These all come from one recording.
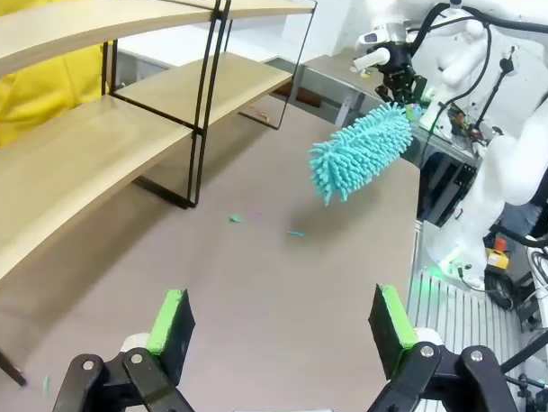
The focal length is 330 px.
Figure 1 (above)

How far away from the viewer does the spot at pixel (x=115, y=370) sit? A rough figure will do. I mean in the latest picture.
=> The depth of the spot at pixel (x=115, y=370) is 3 inches.
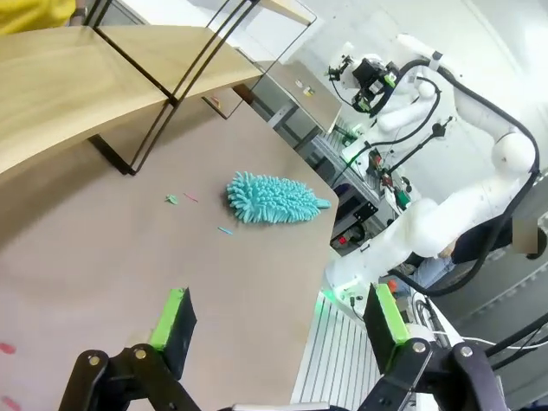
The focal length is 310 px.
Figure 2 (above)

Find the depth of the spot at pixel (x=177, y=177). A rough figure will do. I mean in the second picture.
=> The estimated depth of the spot at pixel (x=177, y=177) from the camera is 22 inches.
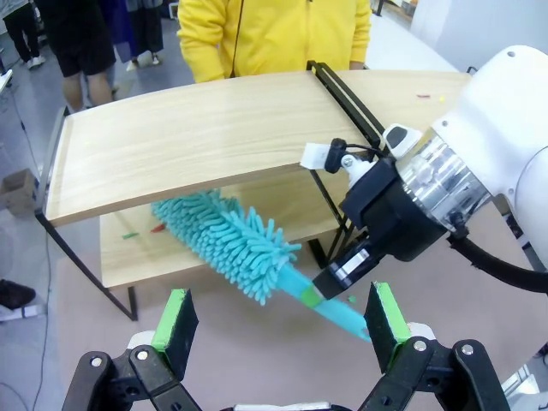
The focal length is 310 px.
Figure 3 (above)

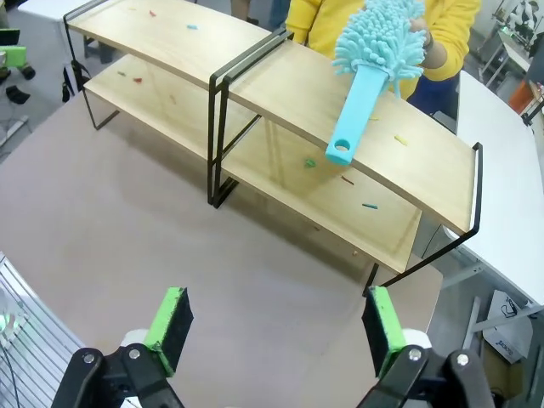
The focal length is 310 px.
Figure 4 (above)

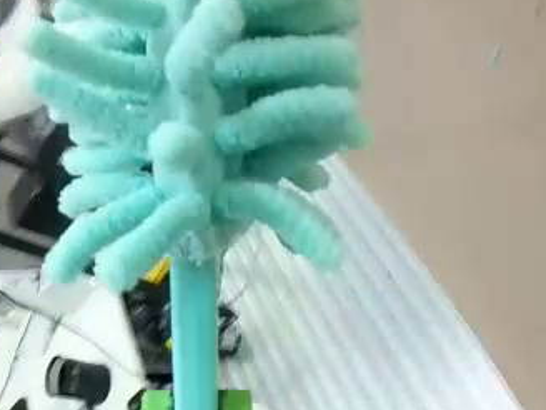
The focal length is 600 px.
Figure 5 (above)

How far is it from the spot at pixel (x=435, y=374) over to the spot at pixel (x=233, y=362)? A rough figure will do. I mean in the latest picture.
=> The vector from the spot at pixel (x=435, y=374) to the spot at pixel (x=233, y=362) has a length of 15 inches.
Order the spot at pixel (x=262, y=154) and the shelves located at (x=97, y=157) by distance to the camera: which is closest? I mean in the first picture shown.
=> Depth-wise, of the spot at pixel (x=262, y=154) and the shelves located at (x=97, y=157), the nearer is the shelves located at (x=97, y=157).
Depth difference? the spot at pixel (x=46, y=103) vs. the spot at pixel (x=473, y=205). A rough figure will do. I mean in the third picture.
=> The camera's distance to the spot at pixel (x=46, y=103) is greater than its distance to the spot at pixel (x=473, y=205) by 77 inches.
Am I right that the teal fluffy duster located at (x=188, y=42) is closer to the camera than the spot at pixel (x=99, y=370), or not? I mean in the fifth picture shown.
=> yes
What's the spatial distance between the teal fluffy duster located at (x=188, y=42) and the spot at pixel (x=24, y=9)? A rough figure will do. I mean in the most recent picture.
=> The segment joining the teal fluffy duster located at (x=188, y=42) and the spot at pixel (x=24, y=9) has a length of 103 inches.
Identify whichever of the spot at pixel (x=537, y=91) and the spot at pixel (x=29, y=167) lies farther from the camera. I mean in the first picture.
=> Ranking the spot at pixel (x=537, y=91) and the spot at pixel (x=29, y=167) by depth, the farther comes out as the spot at pixel (x=537, y=91).
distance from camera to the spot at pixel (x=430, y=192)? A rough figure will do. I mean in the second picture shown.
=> The spot at pixel (x=430, y=192) lies at roughly 126 inches from the camera.
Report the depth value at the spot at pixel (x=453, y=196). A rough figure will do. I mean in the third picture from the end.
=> The spot at pixel (x=453, y=196) sits 9 inches from the camera.
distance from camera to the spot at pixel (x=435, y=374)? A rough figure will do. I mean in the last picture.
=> The distance between the lens and the spot at pixel (x=435, y=374) is 30 inches.
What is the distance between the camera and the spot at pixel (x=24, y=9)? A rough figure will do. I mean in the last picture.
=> The spot at pixel (x=24, y=9) sits 92 inches from the camera.
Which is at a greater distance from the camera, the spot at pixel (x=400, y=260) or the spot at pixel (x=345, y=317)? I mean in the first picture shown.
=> Between the spot at pixel (x=400, y=260) and the spot at pixel (x=345, y=317), the more distant from the lens is the spot at pixel (x=400, y=260).
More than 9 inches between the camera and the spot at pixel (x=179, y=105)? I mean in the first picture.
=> yes
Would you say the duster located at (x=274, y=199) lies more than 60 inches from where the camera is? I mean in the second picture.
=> no
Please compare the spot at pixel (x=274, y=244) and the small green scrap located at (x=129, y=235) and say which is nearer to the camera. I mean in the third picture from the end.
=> Comparing the spot at pixel (x=274, y=244) and the small green scrap located at (x=129, y=235), the smaller distance from the camera belongs to the spot at pixel (x=274, y=244).
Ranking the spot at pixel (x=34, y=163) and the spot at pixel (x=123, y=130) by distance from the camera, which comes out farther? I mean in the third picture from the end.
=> Between the spot at pixel (x=34, y=163) and the spot at pixel (x=123, y=130), the greater distance from the camera belongs to the spot at pixel (x=34, y=163).
